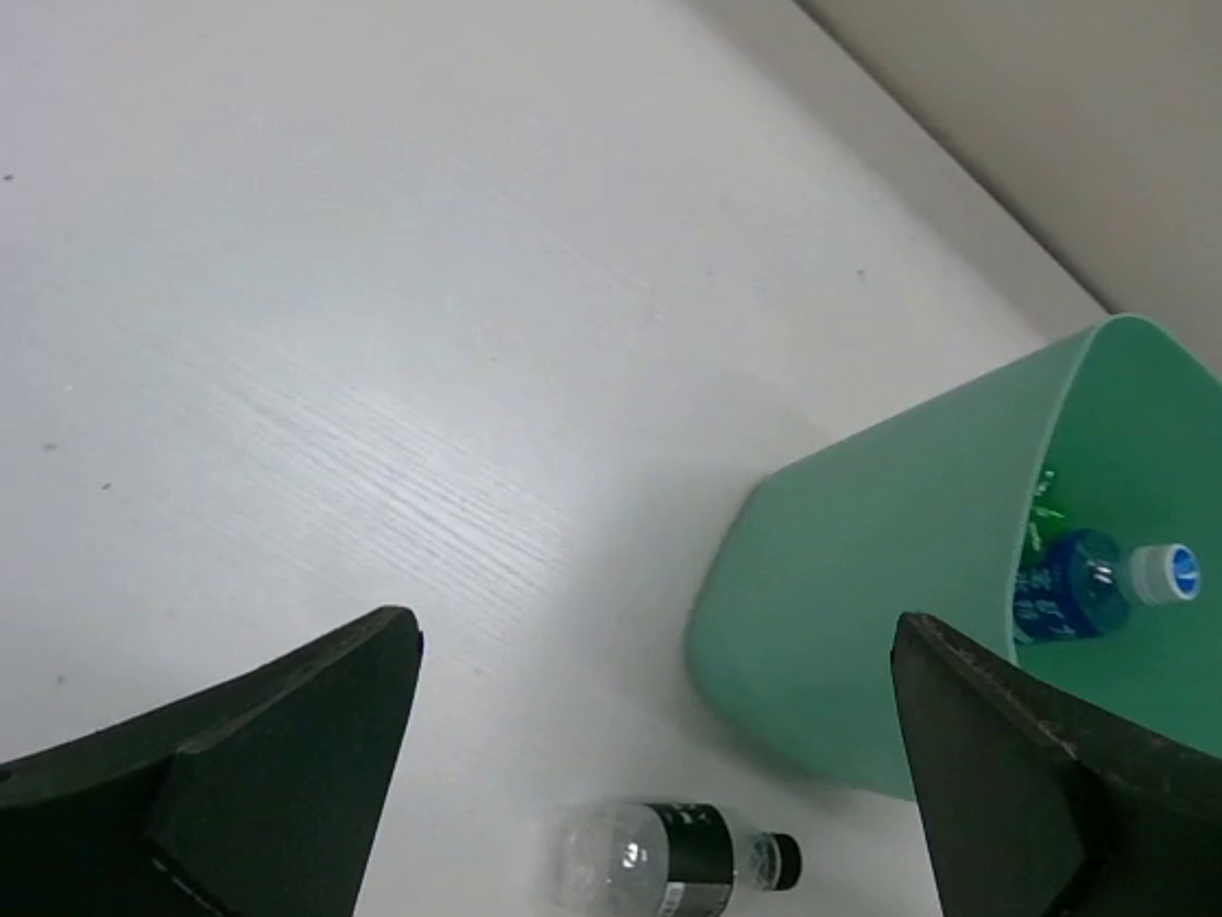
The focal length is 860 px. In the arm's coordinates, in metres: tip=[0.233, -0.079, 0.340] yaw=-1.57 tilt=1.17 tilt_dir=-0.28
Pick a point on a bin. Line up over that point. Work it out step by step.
Bin: pixel (904, 518)
Where the gripper would land: (316, 677)
Gap right in the picture ~ 0.203 m
Gap up in the picture ~ 0.067 m
Picture right, in the arm's axes = (cos(yaw), sin(yaw)) = (cos(-1.57), sin(-1.57)) = (0.001, -1.000)
Picture up, in the arm's axes = (-sin(yaw), cos(yaw)) = (1.000, 0.001)
Move = gap right * picture right + gap up * picture up = 0.203 * (0.001, -1.000) + 0.067 * (1.000, 0.001) = (0.067, -0.203) m
New position = tip + move = (0.233, -0.079) + (0.067, -0.203) = (0.300, -0.282) m
Distance to move = sqrt(0.067**2 + (-0.203)**2) = 0.214 m
Lined up before the move (within 0.02 m)? 0.214 >= 0.02, so no
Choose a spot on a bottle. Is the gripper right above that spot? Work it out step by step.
Bottle: pixel (1079, 594)
Where the gripper would land: (316, 677)
Gap right in the picture ~ 0.354 m
Gap up in the picture ~ 0.046 m
Picture right, in the arm's axes = (cos(yaw), sin(yaw)) = (cos(-1.57), sin(-1.57)) = (0.001, -1.000)
Picture up, in the arm's axes = (-sin(yaw), cos(yaw)) = (1.000, 0.001)
Move = gap right * picture right + gap up * picture up = 0.354 * (0.001, -1.000) + 0.046 * (1.000, 0.001) = (0.046, -0.354) m
New position = tip + move = (0.233, -0.079) + (0.046, -0.354) = (0.279, -0.433) m
Distance to move = sqrt(0.046**2 + (-0.354)**2) = 0.357 m
Lined up (within 0.02 m)? 0.357 >= 0.02, so no
